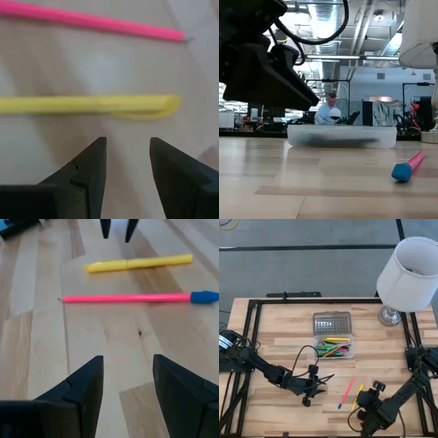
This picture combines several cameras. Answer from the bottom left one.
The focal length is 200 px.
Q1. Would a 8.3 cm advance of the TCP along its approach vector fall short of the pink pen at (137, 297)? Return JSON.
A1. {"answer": true}

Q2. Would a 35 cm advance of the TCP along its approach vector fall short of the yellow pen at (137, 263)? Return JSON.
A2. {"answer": false}

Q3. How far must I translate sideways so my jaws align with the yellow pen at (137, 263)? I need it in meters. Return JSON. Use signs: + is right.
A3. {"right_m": 0.022}

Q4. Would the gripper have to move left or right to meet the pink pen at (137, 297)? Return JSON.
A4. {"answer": "right"}

